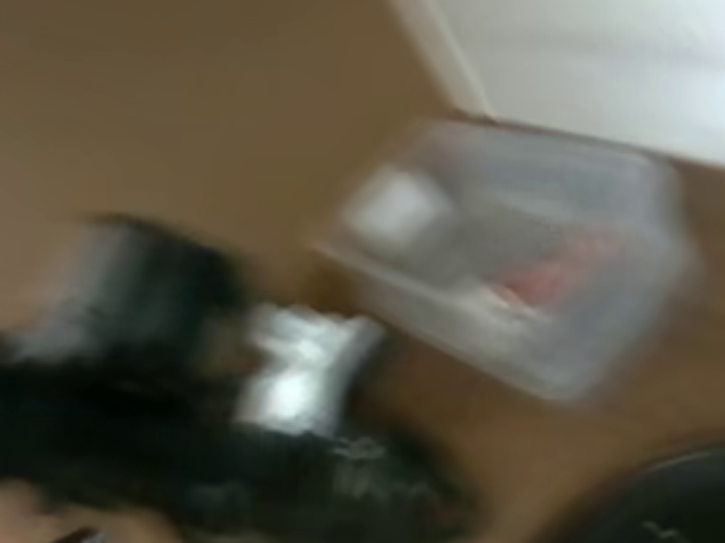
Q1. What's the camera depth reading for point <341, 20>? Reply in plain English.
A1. About 887 mm.

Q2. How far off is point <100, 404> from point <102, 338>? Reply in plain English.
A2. Around 28 mm, point to point.

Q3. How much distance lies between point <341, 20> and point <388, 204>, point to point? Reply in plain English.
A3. Straight line: 242 mm.

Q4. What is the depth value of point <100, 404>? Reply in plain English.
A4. About 342 mm from the camera.

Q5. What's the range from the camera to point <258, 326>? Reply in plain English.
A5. Maybe 412 mm.

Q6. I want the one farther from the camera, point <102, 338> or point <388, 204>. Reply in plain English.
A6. Point <388, 204>.

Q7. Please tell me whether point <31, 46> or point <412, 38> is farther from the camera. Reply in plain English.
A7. Point <412, 38>, I'd say.

